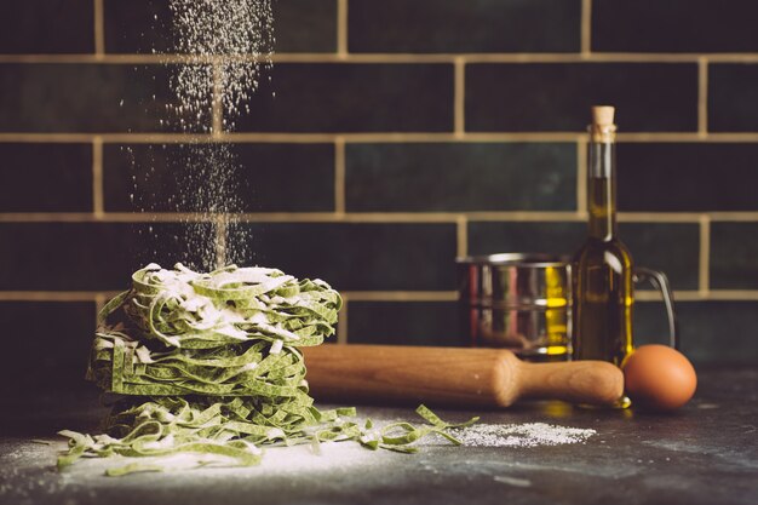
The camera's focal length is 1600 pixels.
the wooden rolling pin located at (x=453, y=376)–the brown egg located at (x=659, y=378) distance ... 0.152 m
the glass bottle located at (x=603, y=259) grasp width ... 0.044 m
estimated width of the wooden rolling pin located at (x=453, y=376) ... 0.042 m
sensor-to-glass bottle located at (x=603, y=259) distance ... 1.255 m
